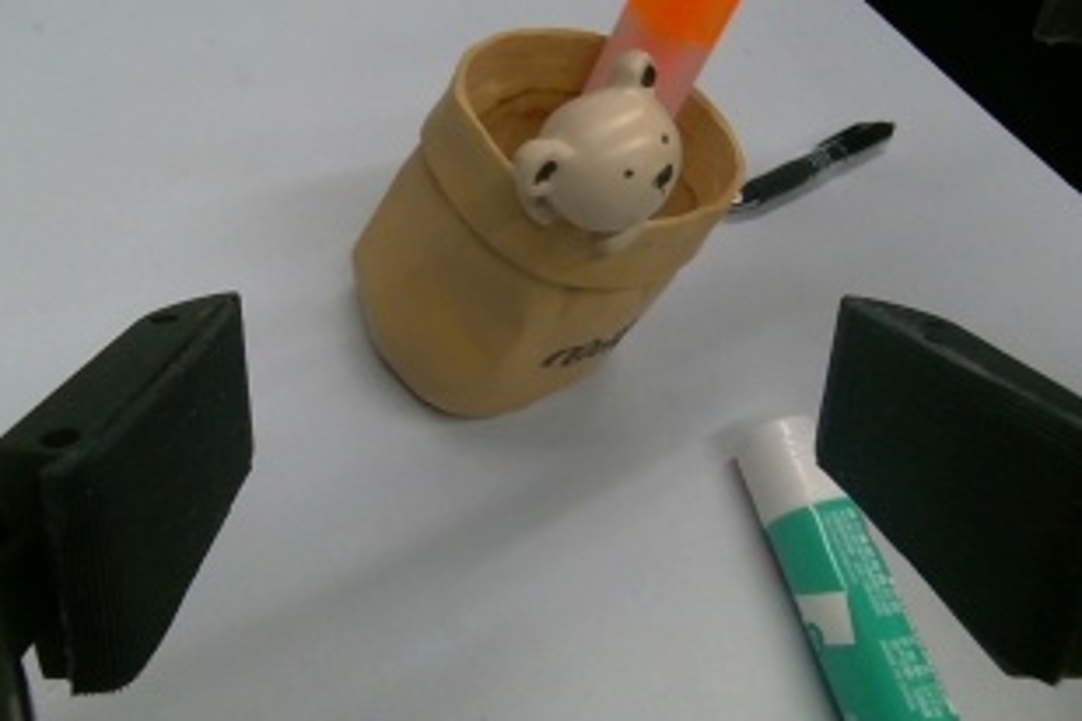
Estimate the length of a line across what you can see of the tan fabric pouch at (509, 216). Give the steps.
Physical size ~ 6.8 cm
Edge pixels: (411, 159), (652, 300)
Size in the image = sqrt((652 - 411)**2 + (300 - 159)**2) = 279 px
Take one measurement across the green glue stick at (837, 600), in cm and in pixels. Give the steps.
Physical size ~ 2.3 cm
Edge pixels: (804, 617), (886, 578)
Size in the image = sqrt((886 - 804)**2 + (617 - 578)**2) = 91 px
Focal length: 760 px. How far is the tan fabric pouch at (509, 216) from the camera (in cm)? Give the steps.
Depth = focal length * physical size / size in the image = 760 * 6.8 / 279 = 18.5 cm
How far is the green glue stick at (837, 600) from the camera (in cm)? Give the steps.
Depth = focal length * physical size / size in the image = 760 * 2.3 / 91 = 19.2 cm
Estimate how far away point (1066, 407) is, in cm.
7.3
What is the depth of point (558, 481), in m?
0.209
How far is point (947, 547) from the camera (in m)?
0.085
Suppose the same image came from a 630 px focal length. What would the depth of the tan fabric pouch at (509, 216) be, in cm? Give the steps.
Depth = focal length * physical size / size in the image = 630 * 6.8 / 279 = 15.4 cm
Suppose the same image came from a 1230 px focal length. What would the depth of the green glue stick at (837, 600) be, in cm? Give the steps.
Depth = focal length * physical size / size in the image = 1230 * 2.3 / 91 = 31.1 cm
